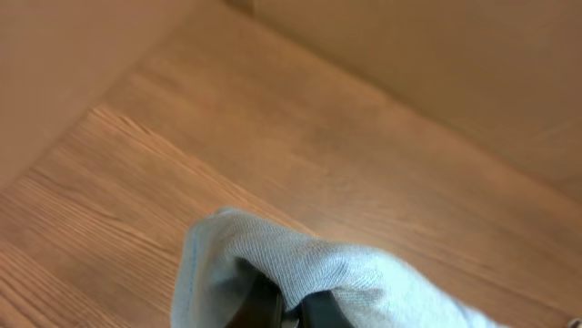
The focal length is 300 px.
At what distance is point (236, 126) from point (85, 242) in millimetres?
335

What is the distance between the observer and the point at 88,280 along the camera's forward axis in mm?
473

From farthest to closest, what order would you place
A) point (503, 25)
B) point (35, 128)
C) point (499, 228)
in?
point (499, 228) → point (35, 128) → point (503, 25)

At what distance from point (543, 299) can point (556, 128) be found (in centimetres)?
32.9

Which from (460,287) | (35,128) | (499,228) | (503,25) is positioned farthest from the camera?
(499,228)

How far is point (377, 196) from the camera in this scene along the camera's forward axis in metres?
0.598

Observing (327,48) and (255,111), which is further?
(327,48)

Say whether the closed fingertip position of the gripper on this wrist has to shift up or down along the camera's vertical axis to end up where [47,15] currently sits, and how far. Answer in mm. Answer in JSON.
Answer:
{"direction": "up", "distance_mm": 248}

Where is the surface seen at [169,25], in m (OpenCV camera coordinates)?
(-0.273, -0.311, 0.654)

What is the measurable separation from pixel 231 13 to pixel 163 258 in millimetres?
576

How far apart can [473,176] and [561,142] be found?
0.529 feet

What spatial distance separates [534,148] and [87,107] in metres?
0.907

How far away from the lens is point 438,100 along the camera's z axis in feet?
2.099

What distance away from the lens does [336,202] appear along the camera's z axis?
0.581m

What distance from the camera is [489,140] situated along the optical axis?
25.74 inches

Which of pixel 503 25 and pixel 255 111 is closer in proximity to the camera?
pixel 503 25

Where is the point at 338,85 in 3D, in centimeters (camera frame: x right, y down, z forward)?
(10.9, -18.4, 68.4)

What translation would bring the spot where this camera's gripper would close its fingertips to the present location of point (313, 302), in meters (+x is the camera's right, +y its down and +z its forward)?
(0.006, -0.004, -0.032)

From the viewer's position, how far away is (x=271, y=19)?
28.11 inches

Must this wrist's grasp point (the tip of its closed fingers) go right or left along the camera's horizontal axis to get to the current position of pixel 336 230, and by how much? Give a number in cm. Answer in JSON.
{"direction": "right", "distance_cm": 8.7}

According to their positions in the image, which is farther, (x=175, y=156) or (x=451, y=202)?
(x=451, y=202)

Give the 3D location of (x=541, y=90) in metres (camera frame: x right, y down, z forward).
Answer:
(0.432, -0.128, 0.506)

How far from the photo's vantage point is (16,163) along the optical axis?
499 millimetres

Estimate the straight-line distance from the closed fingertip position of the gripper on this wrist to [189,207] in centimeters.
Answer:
48.2

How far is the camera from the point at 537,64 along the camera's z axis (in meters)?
0.475

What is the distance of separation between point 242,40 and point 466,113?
1.724ft

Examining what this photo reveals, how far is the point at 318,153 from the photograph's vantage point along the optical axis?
2.014 ft
